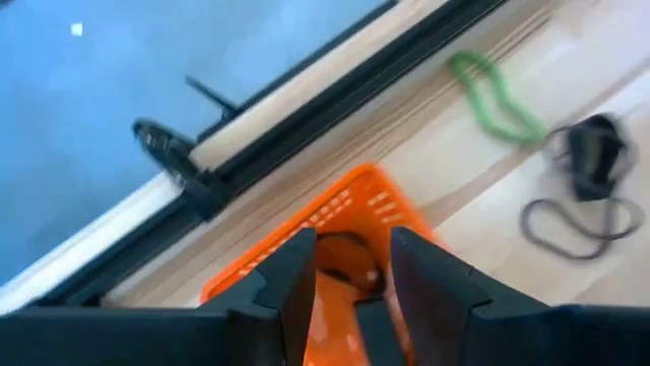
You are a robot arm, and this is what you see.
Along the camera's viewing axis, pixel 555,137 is 21.9cm out.
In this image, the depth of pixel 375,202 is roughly 20.0cm.
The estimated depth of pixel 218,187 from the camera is 20.1cm.
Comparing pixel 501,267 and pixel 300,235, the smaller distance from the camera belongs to pixel 300,235.
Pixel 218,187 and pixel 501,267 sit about 18.7cm from each other.
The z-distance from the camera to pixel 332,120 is 22.0cm.
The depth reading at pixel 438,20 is 21.5cm.
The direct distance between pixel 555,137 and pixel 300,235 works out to 20.8cm.
